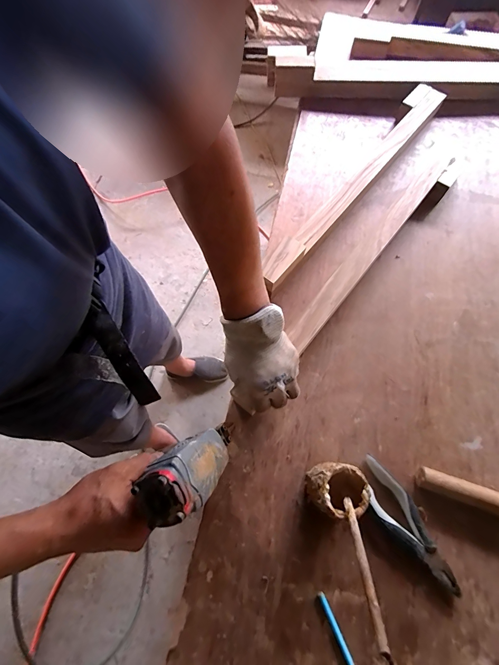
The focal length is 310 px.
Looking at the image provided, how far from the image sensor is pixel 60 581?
46.91 inches

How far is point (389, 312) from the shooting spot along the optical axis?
0.614 metres

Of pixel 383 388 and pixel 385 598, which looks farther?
pixel 383 388

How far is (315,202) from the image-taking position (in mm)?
724

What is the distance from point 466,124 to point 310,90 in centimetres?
42.1

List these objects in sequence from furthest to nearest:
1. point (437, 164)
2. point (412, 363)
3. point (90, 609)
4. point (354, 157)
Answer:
point (90, 609) > point (354, 157) > point (437, 164) > point (412, 363)

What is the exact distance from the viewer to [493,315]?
616 mm

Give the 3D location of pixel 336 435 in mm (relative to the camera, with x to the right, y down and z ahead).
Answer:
(144, 171, 516)

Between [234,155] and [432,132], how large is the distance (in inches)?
31.36

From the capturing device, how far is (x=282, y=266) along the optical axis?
55.2 centimetres

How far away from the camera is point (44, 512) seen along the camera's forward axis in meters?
0.300

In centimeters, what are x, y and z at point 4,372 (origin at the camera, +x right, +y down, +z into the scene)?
(-21.1, 3.5, 26.8)

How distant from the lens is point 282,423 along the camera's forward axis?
1.711 ft

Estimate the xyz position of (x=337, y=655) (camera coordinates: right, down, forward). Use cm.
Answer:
(11.7, 42.7, 41.0)

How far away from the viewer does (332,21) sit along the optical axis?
1025 mm

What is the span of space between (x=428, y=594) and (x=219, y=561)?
29.4 cm

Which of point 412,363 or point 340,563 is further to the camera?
point 412,363

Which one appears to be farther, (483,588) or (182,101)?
(483,588)

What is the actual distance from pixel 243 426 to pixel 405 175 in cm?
70.6

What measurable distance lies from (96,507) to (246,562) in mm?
253

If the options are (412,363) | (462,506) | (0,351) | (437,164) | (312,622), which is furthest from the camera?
(437,164)

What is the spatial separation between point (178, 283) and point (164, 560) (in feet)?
3.926

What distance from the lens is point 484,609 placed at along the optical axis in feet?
1.408
